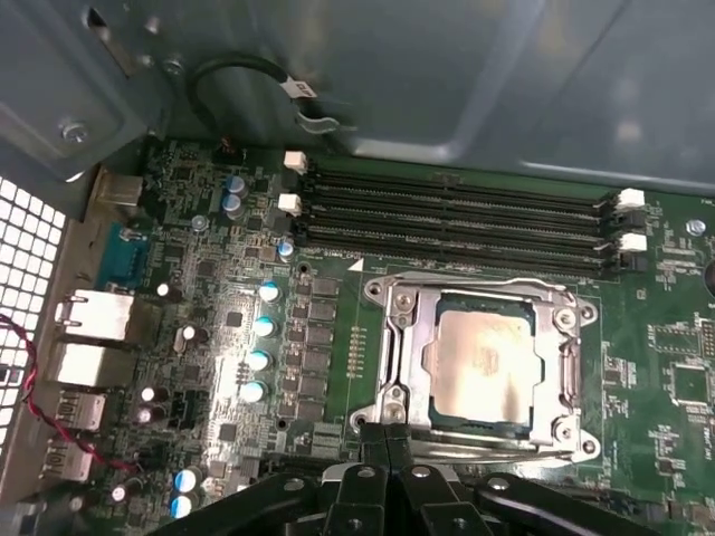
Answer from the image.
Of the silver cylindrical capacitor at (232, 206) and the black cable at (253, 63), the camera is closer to the black cable.
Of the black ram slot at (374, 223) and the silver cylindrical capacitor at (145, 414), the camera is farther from the black ram slot.
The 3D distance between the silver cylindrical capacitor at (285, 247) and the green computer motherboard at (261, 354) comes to five centimetres.
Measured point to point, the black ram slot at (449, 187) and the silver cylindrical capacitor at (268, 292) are nine centimetres apart.
